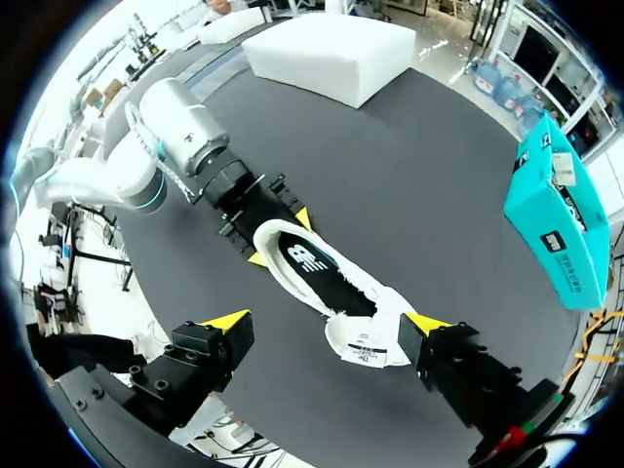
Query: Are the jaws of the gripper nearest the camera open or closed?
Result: Wide open
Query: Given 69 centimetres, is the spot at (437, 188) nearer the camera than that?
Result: Yes.
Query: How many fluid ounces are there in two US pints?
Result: There are 32 US fluid ounces in two US pints.
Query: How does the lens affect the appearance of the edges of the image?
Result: The edges appear curved and distorted, with dark corners typical of a wide fisheye lens.
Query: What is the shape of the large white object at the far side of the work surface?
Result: It is a rectangular block.
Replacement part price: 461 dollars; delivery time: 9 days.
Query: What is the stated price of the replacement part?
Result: 461 dollars
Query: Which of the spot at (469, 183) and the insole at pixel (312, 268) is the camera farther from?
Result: The spot at (469, 183).
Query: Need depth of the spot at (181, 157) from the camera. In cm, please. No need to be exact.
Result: Approx. 22 centimetres.
